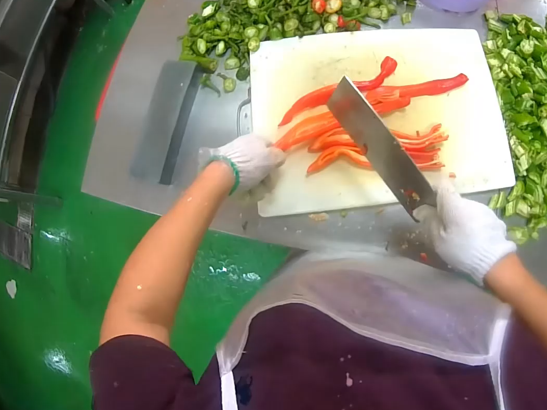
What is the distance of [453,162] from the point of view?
1.486 ft

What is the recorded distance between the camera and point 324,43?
0.501m

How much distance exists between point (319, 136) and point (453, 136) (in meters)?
0.227

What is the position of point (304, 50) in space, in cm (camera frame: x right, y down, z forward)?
(4.7, -26.7, 50.8)

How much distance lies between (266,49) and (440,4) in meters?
0.365

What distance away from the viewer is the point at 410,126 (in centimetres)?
46.9

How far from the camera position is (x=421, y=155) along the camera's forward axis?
0.444 metres

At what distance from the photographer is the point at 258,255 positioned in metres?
1.415

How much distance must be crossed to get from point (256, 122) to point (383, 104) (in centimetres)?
20.8

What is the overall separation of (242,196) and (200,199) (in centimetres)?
8.2

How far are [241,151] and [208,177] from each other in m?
0.059

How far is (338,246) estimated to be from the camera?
1.608 ft

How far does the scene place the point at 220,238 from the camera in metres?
1.501

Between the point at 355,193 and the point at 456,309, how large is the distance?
0.278 meters

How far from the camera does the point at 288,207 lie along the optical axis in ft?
1.634

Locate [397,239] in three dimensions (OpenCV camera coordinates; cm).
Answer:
(19.5, 5.7, 47.7)

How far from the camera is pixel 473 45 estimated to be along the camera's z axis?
17.66 inches

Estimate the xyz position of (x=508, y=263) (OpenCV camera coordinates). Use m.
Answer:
(0.237, 0.067, 0.259)
